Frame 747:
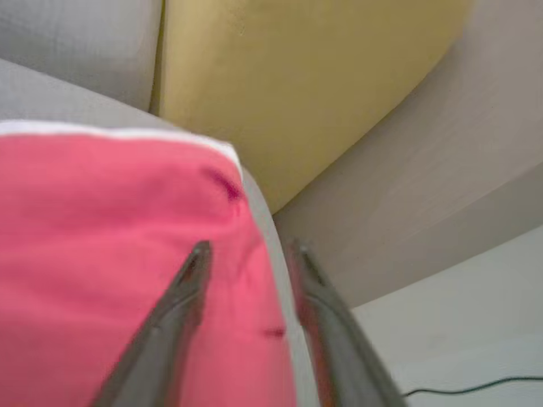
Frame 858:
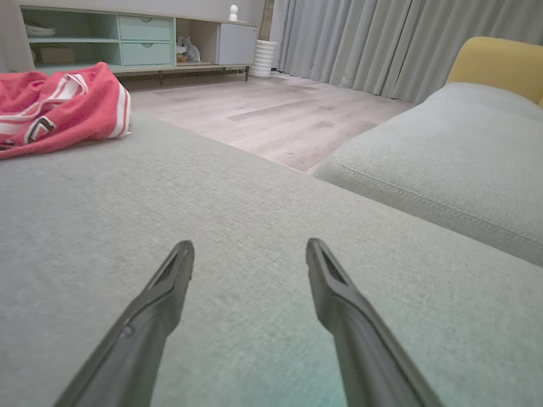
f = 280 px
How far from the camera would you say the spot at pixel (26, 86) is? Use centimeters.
33.9 centimetres
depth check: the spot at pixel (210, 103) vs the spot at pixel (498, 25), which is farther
the spot at pixel (498, 25)
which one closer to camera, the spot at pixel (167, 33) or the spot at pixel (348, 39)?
the spot at pixel (167, 33)
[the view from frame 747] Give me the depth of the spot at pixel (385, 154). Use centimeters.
50.6 centimetres
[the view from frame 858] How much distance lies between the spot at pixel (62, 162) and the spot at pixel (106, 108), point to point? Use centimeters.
8.8 centimetres
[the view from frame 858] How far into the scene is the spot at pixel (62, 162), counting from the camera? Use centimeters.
25.2 centimetres
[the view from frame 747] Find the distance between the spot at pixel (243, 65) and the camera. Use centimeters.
36.8 centimetres
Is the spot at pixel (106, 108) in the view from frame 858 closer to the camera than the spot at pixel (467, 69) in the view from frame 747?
yep
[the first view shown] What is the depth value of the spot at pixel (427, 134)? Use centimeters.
46.1 centimetres
